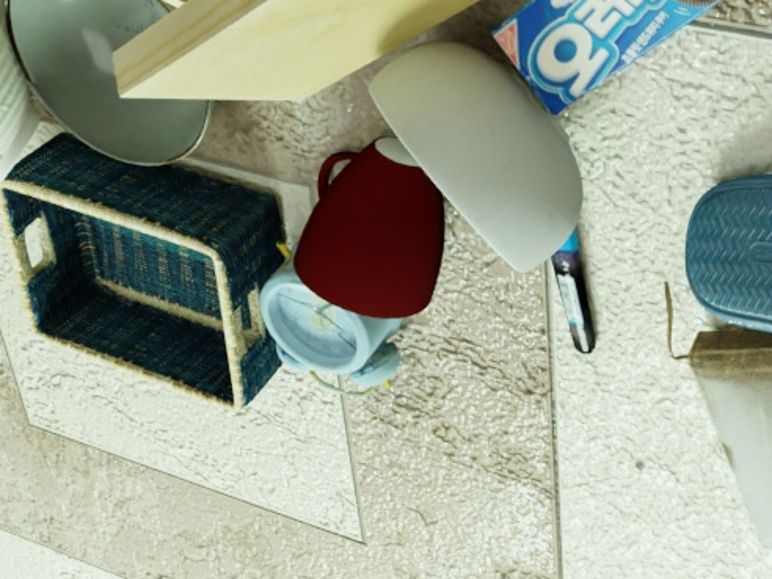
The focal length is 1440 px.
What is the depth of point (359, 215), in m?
0.820
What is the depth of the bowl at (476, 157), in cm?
76.2
